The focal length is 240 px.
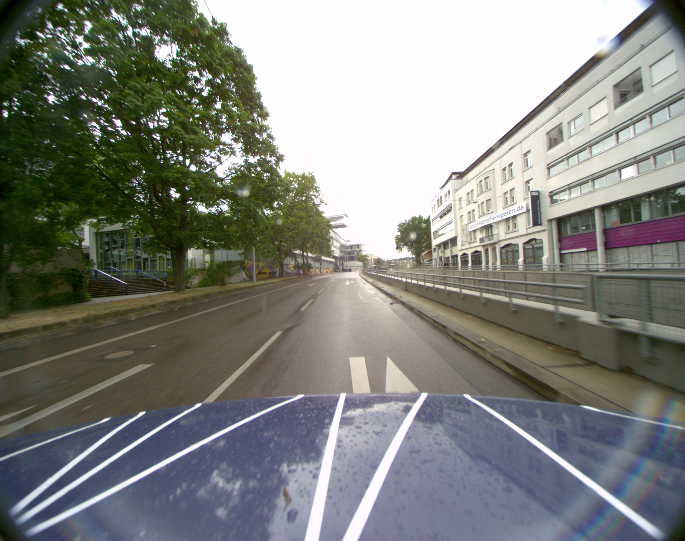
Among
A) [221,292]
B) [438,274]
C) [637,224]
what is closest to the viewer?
[221,292]

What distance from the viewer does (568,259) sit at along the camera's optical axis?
25398 millimetres

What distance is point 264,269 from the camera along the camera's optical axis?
39654mm

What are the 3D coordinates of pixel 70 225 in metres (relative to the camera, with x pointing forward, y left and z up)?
(7.93, 9.01, 1.58)

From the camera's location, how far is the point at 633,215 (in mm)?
19505

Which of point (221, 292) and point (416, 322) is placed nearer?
point (416, 322)

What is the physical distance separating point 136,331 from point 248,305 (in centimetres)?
480

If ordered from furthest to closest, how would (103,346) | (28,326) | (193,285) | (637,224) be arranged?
(193,285) → (637,224) → (28,326) → (103,346)

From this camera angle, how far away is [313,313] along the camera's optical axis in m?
9.08

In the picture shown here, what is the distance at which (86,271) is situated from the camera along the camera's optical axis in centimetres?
1594

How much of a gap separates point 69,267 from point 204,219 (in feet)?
27.4

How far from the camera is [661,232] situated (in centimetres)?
1776

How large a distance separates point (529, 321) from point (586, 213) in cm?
3014

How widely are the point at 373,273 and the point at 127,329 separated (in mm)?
22347

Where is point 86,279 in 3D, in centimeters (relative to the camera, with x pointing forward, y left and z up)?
(1587, 1699, -40)

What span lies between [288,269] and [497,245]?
3621 cm

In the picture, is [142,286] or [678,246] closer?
[678,246]

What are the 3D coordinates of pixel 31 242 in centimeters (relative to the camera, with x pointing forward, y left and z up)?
(746, 968, 94)

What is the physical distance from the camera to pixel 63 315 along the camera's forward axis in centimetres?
905

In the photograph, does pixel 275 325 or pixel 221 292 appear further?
pixel 221 292

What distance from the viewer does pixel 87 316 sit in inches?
321

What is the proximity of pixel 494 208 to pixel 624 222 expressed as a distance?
13.1 meters

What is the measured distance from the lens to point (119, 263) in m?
35.5
